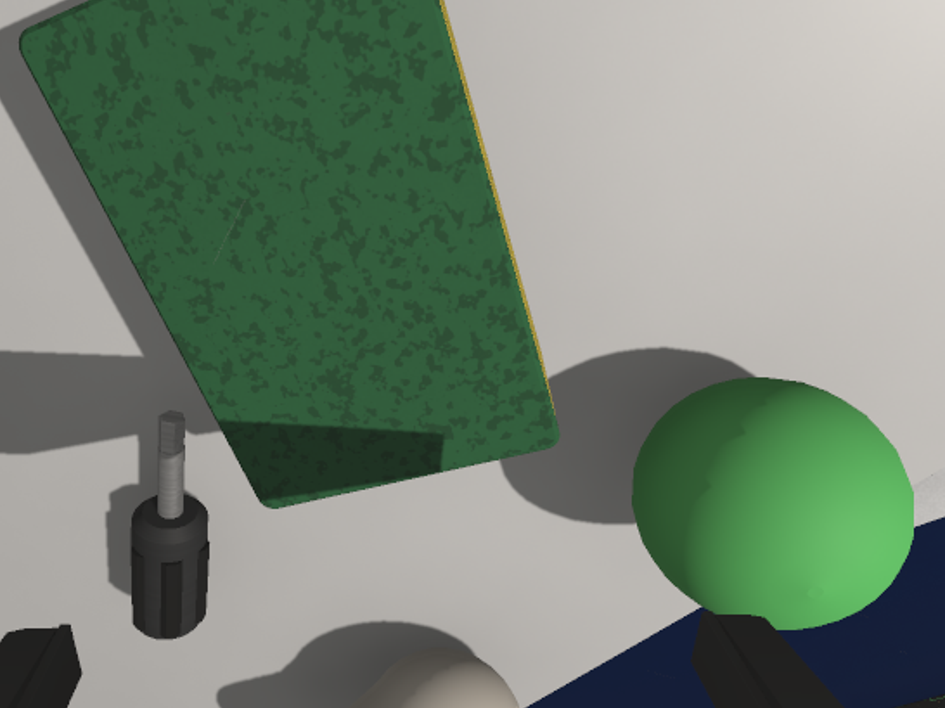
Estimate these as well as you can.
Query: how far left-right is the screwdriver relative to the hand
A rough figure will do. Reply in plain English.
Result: The lateral move that lines the hand up with the screwdriver is 0.06 m left.
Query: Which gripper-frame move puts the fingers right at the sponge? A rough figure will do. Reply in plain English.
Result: Expressed in the hand's own frame, the displacement to the sponge is 0.01 m left, 0.05 m up and 0.06 m forward.
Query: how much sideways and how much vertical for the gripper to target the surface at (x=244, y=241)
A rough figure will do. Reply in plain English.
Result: For the TCP to aim directly at the surface at (x=244, y=241), the required in-plane correction is 0.03 m left and 0.04 m up.
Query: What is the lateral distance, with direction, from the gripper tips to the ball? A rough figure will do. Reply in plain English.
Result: Seen from the wrist camera, the ball is offset from the fingertips by 0.08 m right.
